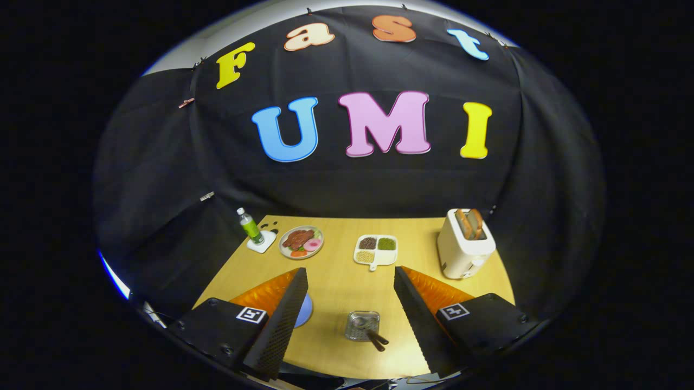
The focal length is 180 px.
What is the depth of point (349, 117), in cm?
64.9
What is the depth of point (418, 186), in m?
0.789
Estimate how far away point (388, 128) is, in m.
0.658
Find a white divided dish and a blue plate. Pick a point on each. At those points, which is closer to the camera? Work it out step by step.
White divided dish: pixel (384, 256), depth ≈ 60.8 cm
Blue plate: pixel (307, 307), depth ≈ 44.3 cm
Comparison: 44.3 < 60.8
Closer: blue plate
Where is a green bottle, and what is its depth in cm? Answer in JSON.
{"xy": [249, 225], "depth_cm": 69.9}
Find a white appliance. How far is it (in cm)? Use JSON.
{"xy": [463, 253], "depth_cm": 38.7}
